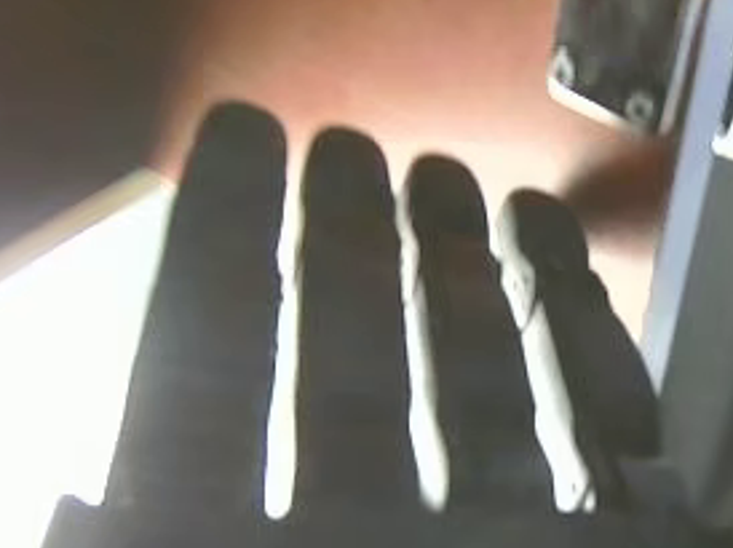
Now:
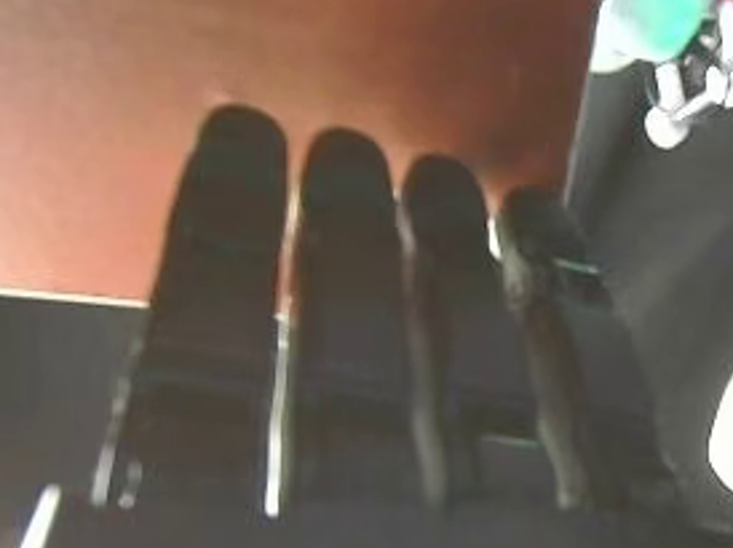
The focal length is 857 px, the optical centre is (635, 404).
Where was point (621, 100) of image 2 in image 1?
out of view
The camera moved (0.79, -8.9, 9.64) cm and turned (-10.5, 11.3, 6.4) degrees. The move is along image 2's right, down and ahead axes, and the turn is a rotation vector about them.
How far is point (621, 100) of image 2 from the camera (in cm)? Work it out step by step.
Match in image 1: out of view, so can't triangulate
Estimated depth ≈ 87.1 cm
